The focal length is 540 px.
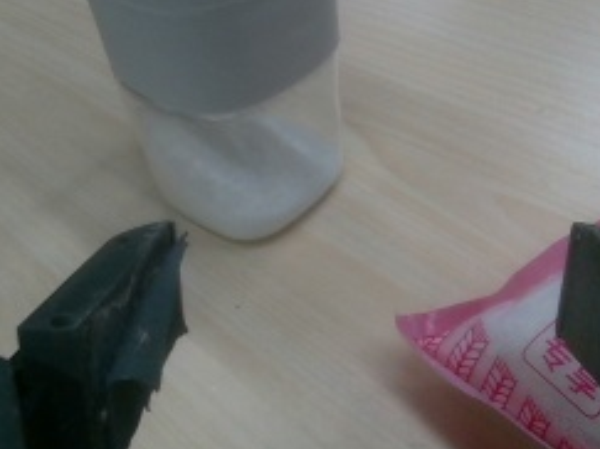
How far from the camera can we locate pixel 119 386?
0.230ft

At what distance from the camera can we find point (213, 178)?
205 mm

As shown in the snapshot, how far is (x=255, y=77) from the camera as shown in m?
0.168

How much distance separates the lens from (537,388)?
144mm

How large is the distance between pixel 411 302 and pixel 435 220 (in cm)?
4.3

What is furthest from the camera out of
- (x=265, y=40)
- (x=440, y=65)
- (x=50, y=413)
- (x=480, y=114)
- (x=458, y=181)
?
(x=440, y=65)

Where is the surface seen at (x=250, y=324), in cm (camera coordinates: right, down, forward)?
(-1.8, 3.7, 19.9)

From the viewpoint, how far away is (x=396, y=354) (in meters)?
0.186

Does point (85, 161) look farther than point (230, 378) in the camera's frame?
Yes

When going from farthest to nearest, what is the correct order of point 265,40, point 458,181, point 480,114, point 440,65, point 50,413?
point 440,65 > point 480,114 > point 458,181 > point 265,40 > point 50,413

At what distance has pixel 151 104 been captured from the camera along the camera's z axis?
0.186 m

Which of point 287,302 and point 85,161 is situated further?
point 85,161

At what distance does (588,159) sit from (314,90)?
0.453ft

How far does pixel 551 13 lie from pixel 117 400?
14.12 inches

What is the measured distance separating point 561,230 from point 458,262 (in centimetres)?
4.7

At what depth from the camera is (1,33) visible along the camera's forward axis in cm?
37.4

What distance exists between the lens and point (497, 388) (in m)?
0.154

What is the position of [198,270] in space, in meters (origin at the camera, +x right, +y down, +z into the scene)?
(-0.041, 0.018, 0.219)

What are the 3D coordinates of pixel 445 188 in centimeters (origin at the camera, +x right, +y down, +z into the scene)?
(6.5, -1.6, 23.7)

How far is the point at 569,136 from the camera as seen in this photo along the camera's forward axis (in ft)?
0.833

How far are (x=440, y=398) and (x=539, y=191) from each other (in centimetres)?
10.9

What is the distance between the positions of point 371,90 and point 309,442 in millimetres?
192

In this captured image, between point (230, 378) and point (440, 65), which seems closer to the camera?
point (230, 378)
